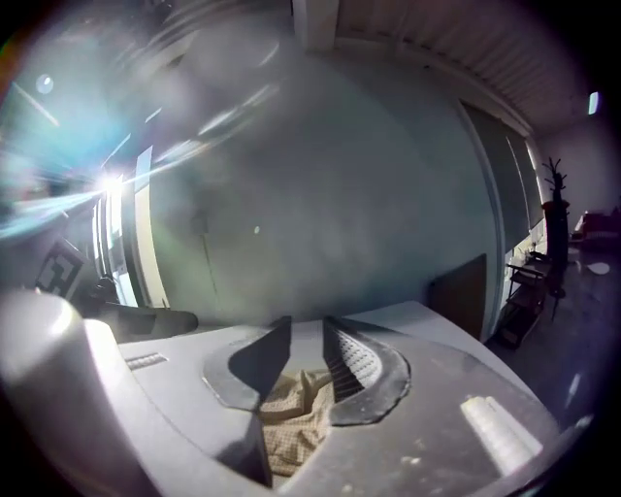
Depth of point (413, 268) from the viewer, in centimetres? 64.0 cm
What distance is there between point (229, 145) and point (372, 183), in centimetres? 74.0 cm
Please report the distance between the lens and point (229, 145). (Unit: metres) 0.610 m
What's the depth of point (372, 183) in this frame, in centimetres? 62.4 cm
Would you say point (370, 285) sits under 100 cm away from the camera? yes
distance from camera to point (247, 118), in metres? 0.601 m
